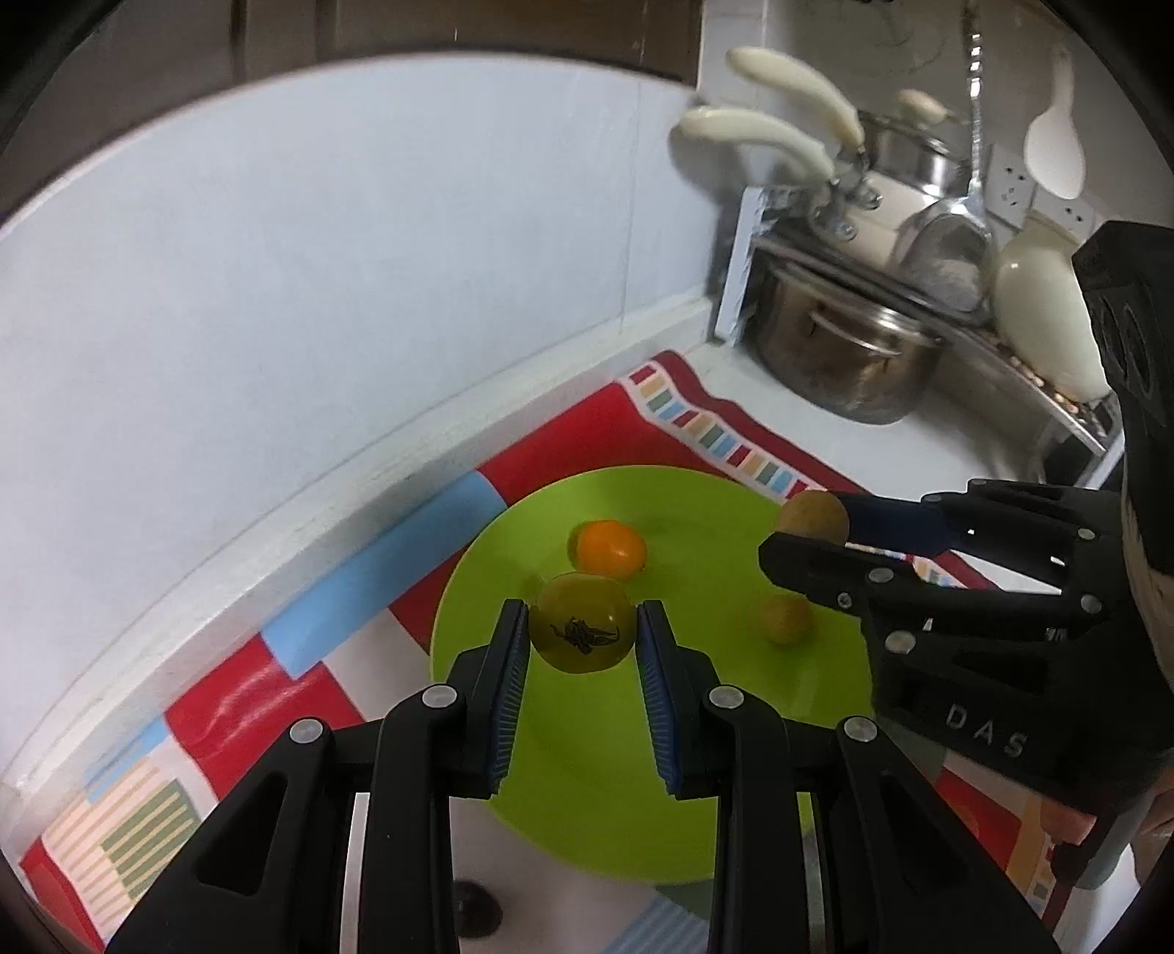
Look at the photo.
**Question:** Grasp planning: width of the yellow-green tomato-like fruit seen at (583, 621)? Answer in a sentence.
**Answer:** In reality, the yellow-green tomato-like fruit seen at (583, 621) is 3 cm wide.

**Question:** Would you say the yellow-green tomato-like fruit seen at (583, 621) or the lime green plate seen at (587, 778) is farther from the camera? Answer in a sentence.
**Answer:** As for the yellow-green tomato-like fruit seen at (583, 621) and the lime green plate seen at (587, 778), the farther away is the lime green plate.

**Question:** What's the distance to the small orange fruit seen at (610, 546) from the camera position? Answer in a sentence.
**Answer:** The distance from the camera to the small orange fruit seen at (610, 546) comes out to 22 cm.

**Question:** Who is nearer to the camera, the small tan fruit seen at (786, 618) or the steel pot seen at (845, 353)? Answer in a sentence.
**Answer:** Between the small tan fruit seen at (786, 618) and the steel pot seen at (845, 353), the one more in the foreground is the small tan fruit.

